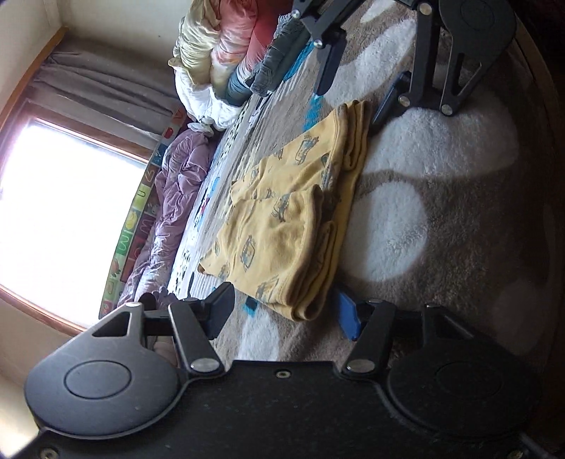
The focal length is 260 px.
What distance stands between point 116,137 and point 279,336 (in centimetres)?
207.5

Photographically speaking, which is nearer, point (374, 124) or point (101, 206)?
point (374, 124)

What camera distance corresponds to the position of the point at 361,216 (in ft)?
0.493

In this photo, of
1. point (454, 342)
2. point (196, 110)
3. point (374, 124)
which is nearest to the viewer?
point (454, 342)

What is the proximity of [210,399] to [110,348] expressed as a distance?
0.114ft

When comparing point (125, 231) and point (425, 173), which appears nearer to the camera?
point (425, 173)

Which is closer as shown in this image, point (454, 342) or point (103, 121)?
point (454, 342)

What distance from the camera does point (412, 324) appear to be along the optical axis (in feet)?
0.275

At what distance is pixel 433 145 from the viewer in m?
0.119

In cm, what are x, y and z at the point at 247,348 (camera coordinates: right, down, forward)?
(-3.0, 9.9, 19.9)

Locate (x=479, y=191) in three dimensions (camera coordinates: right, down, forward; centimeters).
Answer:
(8.5, -1.6, 9.1)

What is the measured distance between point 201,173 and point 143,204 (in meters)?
0.606

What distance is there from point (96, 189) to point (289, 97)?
74.40 inches

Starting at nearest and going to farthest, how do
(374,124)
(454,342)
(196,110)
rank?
1. (454,342)
2. (374,124)
3. (196,110)

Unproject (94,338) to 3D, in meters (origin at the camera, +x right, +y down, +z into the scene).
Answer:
(-0.058, 0.034, 0.060)

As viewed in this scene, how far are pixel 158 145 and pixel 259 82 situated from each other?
152.5 centimetres

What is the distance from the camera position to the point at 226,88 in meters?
0.980

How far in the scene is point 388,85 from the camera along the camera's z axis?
0.163 meters

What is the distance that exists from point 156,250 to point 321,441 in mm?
1606

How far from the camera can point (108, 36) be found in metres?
1.356

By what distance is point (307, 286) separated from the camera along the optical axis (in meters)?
0.141

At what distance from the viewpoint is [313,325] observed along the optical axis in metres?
0.142

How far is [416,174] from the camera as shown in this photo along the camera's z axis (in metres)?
0.123
